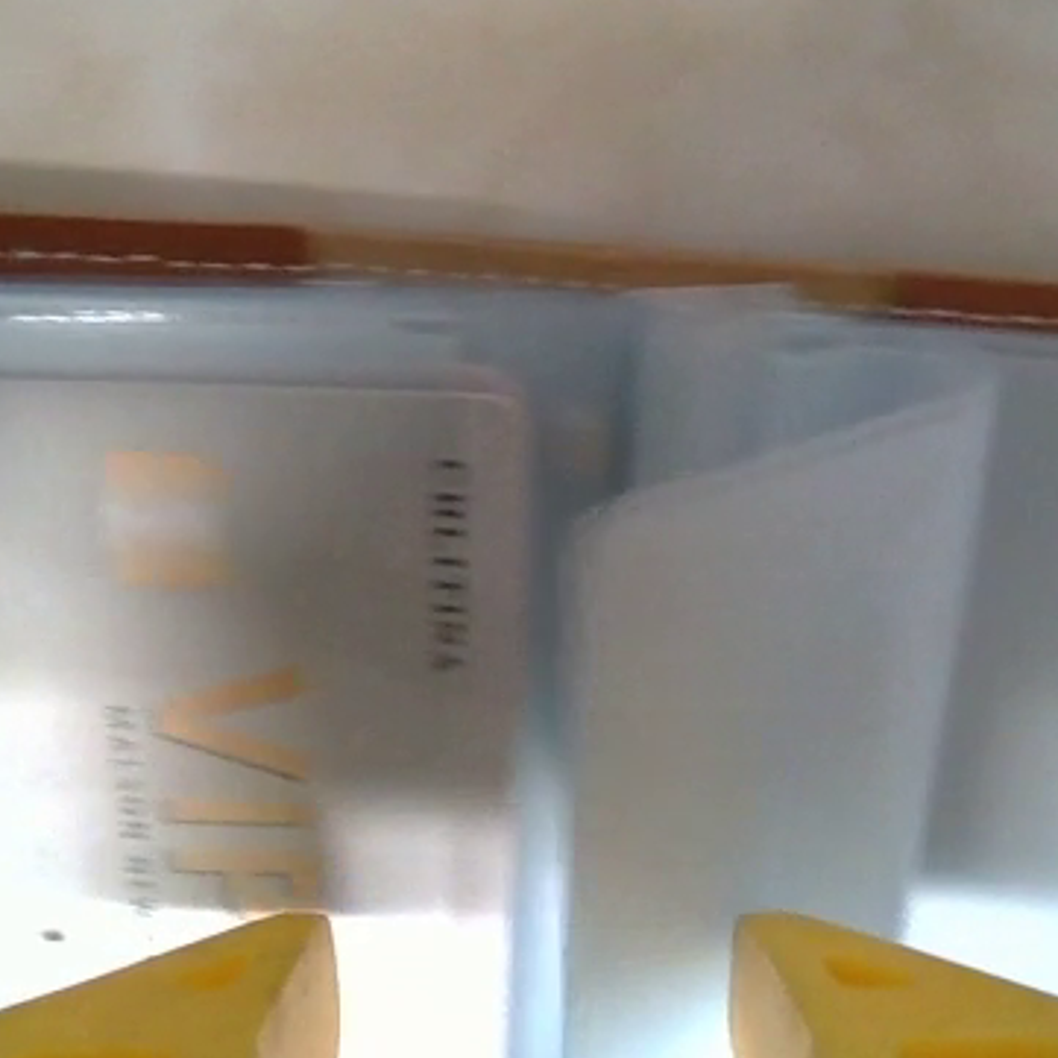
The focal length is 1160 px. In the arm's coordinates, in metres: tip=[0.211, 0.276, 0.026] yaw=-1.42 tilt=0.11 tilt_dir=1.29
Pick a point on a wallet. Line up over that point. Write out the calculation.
Wallet: pixel (537, 611)
Where the gripper would land: (542, 915)
Gap right in the picture ≈ -0.001 m
Gap up in the picture ≈ 0.028 m
Picture right, in the arm's axes = (cos(yaw), sin(yaw)) = (cos(-1.42), sin(-1.42)) = (0.150, -0.989)
Picture up, in the arm's axes = (-sin(yaw), cos(yaw)) = (0.989, 0.150)
Move = gap right · picture right + gap up · picture up = -0.001 · (0.150, -0.989) + 0.028 · (0.989, 0.150) = (0.028, 0.005) m
Target = tip + move = (0.211, 0.276) + (0.028, 0.005) = (0.239, 0.281) m
Length of the move = √(0.028² + 0.005²) = 0.028 m
Already lined up (within 0.02 m)? 0.028 ≥ 0.02, so no
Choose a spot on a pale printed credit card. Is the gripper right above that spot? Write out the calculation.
Pale printed credit card: pixel (165, 666)
Where the gripper would land: (542, 915)
Gap right in the picture ≈ -0.031 m
Gap up in the picture ≈ 0.023 m
Picture right, in the arm's axes = (cos(yaw), sin(yaw)) = (cos(-1.42), sin(-1.42)) = (0.150, -0.989)
Picture up, in the arm's axes = (-sin(yaw), cos(yaw)) = (0.989, 0.150)
Move = gap right · picture right + gap up · picture up = -0.031 · (0.150, -0.989) + 0.023 · (0.989, 0.150) = (0.018, 0.034) m
Target = tip + move = (0.211, 0.276) + (0.018, 0.034) = (0.229, 0.310) m
Length of the move = √(0.018² + 0.034²) = 0.038 m
Lined up (within 0.02 m)? 0.038 ≥ 0.02, so no
